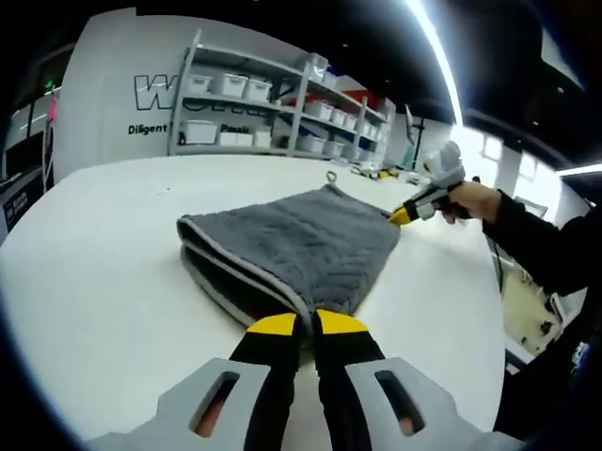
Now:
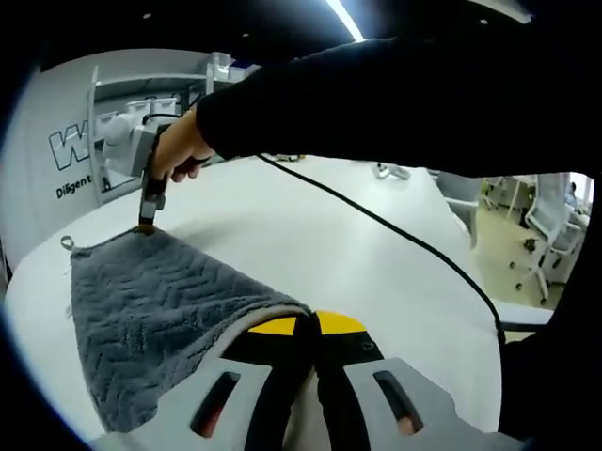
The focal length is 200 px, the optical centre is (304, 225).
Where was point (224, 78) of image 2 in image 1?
[318, 80]
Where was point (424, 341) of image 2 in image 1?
[463, 311]
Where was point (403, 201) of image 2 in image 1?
[458, 239]
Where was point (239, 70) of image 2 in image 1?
[333, 77]
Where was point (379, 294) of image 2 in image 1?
[441, 281]
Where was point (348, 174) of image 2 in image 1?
hidden
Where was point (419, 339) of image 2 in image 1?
[461, 309]
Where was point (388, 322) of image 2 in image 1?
[446, 295]
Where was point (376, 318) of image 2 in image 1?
[440, 291]
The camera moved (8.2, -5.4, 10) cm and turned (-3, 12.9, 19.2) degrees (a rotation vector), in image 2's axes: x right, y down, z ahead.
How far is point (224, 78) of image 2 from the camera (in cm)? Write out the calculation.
Same point in image 1: (318, 80)
Lens distortion: too large to triangulate
Estimated depth ≈ 195.9 cm
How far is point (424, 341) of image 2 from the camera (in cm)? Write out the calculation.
Same point in image 1: (463, 311)
Lens distortion: too large to triangulate
Estimated depth ≈ 10.9 cm
